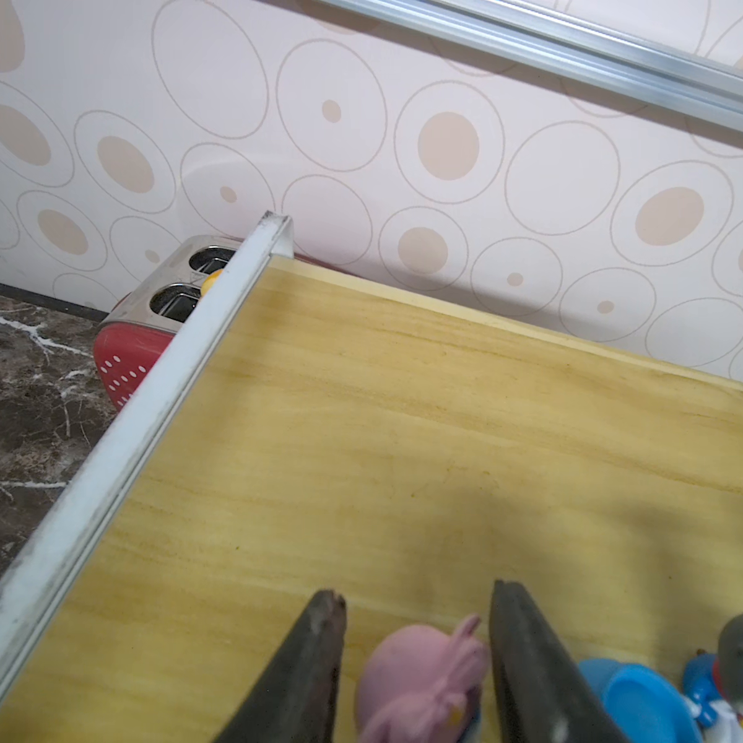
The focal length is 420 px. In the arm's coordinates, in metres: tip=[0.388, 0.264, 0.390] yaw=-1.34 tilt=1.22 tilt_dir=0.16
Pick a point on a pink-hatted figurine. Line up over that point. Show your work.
Pink-hatted figurine: pixel (421, 675)
Where the gripper would land: (419, 607)
Offset right in the picture ≈ -0.001 m
Offset up in the picture ≈ -0.012 m
Picture right, in the arm's axes = (cos(yaw), sin(yaw)) = (cos(-1.34), sin(-1.34)) = (0.229, -0.973)
Picture up, in the arm's axes = (-sin(yaw), cos(yaw)) = (0.973, 0.229)
Move = offset right × picture right + offset up × picture up = -0.001 × (0.229, -0.973) + (-0.012) × (0.973, 0.229) = (-0.012, -0.002) m
Goal = tip + move = (0.388, 0.264) + (-0.012, -0.002) = (0.376, 0.262) m
Distance to move = √((-0.012)² + (-0.002)²) = 0.012 m
Lined up before moving (within 0.02 m)? 0.012 < 0.02, so yes
